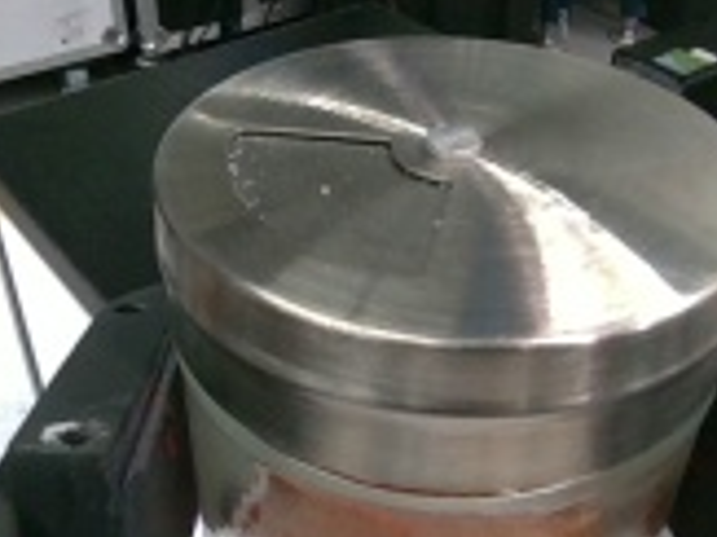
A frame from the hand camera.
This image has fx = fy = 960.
Estimate the distance from the camera to the spot at <103, 147>. Answer in a sentence.
=> From the lens, the spot at <103, 147> is about 34.2 cm away.
In this picture, how far from the camera is the shaker jar at pixel <442, 433>? Answer in a sentence.
=> Seen from the camera, the shaker jar at pixel <442, 433> lies at a depth of 5.8 cm.
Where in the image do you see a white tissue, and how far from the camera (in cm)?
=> I don't see the white tissue anywhere in the frame.
